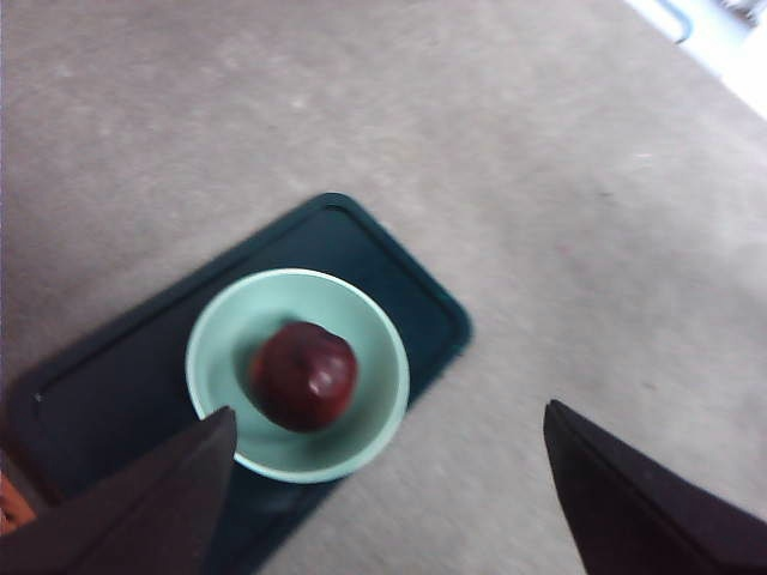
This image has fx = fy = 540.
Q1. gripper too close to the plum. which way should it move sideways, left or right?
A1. right

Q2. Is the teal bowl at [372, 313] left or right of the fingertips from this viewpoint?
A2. left

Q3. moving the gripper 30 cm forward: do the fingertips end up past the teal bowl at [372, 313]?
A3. yes

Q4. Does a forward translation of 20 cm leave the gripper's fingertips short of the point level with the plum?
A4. no

